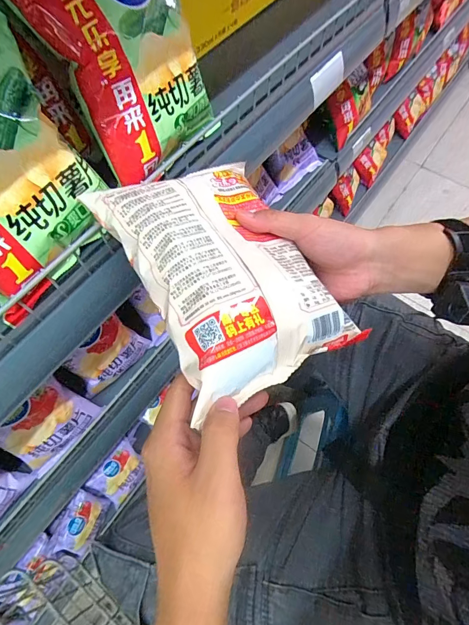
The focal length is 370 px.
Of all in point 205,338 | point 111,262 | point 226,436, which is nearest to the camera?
point 226,436

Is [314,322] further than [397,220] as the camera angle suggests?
No

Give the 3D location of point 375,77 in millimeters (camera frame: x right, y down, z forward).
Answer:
(310, -515, 808)

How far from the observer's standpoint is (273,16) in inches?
20.72

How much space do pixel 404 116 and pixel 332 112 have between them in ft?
1.944

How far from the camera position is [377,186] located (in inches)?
47.32

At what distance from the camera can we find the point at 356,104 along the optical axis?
768 millimetres

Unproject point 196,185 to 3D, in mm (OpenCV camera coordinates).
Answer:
(-32, -106, 308)

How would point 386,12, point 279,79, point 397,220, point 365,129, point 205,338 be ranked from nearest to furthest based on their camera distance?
point 205,338
point 279,79
point 386,12
point 365,129
point 397,220

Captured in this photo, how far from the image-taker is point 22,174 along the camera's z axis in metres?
0.275

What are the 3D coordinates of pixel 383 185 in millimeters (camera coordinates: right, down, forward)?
(501, -426, 1240)

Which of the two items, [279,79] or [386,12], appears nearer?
[279,79]

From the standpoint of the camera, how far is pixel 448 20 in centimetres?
94.4

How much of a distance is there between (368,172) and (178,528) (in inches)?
45.70

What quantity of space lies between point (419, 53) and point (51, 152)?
991 mm

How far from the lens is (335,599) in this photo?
38.6 cm

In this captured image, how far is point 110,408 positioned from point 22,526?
0.651 ft

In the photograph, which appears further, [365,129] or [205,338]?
[365,129]

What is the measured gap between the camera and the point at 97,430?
1.873 feet

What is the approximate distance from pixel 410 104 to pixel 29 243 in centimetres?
127.6

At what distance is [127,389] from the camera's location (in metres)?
0.584

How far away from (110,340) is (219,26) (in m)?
0.452

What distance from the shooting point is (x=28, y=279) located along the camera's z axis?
12.17 inches
